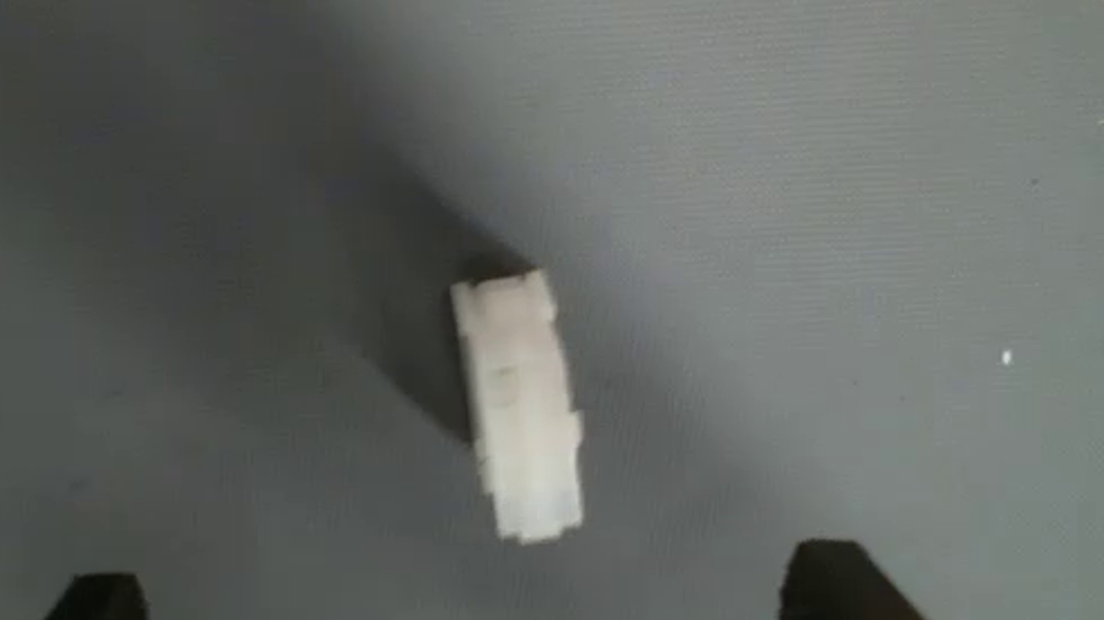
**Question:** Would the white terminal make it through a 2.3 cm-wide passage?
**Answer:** yes

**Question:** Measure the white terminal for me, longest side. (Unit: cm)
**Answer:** 3.3

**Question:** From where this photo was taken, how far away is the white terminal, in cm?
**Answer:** 16.6

